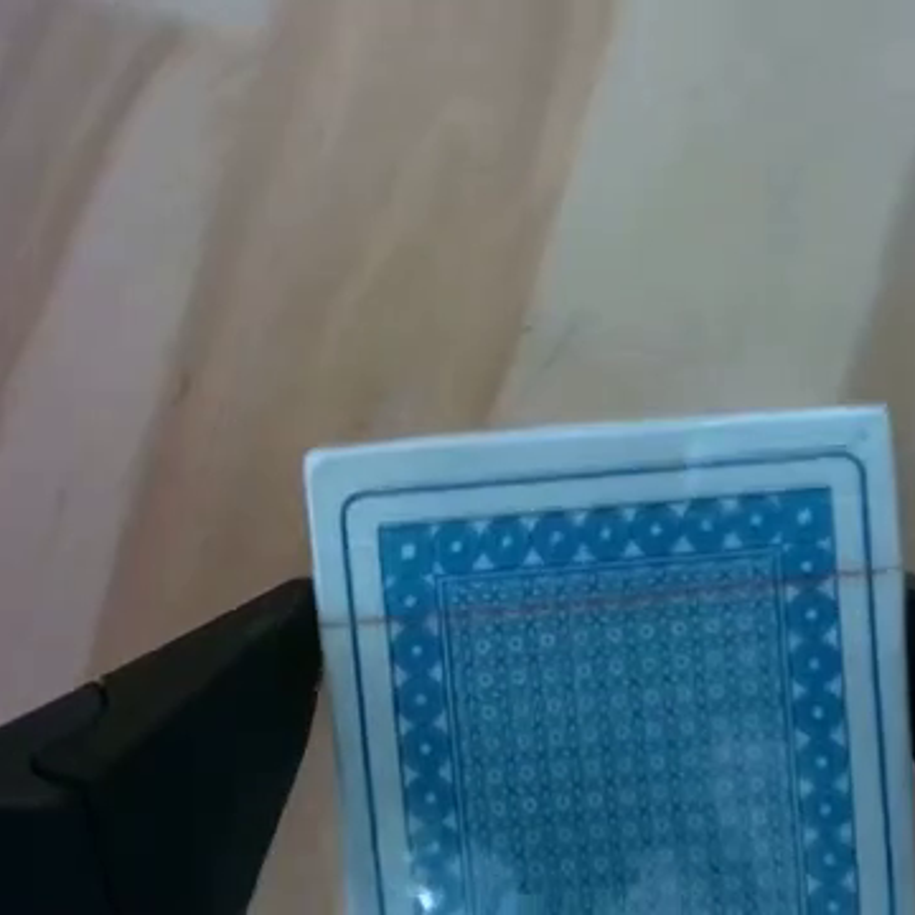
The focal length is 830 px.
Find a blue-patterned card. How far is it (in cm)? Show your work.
Pixel: (608, 588)
Opposite edges: (334, 696), (902, 659)
Size in the image = √((902 - 334)² + (696 - 659)²) = 569 px
Physical size ≈ 6.4 cm
Depth = focal length · physical size / size in the image = 830 · 6.4 / 569 = 9.3 cm
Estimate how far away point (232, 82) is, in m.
0.107
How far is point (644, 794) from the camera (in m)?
0.092
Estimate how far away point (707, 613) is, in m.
0.092
